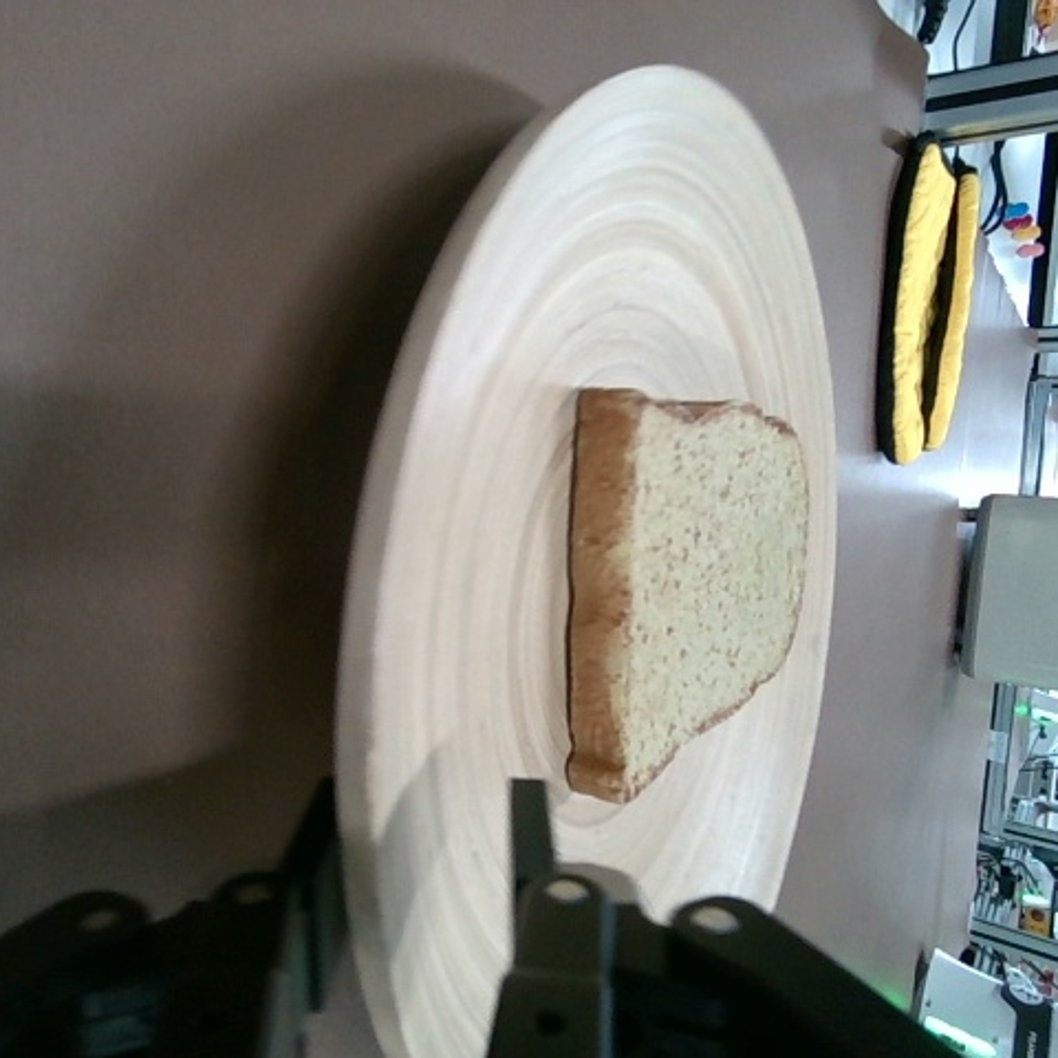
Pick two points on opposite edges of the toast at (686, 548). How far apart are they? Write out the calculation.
Physical size: about 10.8 cm
Endpoints: (677, 753), (693, 403)
Size in pixels = sqrt((693 - 677)^2 + (753 - 403)^2) = 350 px
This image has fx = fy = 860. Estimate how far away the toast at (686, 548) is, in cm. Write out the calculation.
Depth = focal length * physical size / size in pixels = 860 * 10.8 / 350 = 26.5 cm
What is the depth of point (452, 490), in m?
0.164
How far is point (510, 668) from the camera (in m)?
0.214
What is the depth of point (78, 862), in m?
0.144
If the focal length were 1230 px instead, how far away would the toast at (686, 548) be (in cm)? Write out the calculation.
Depth = focal length * physical size / size in pixels = 1230 * 10.8 / 350 = 38.0 cm
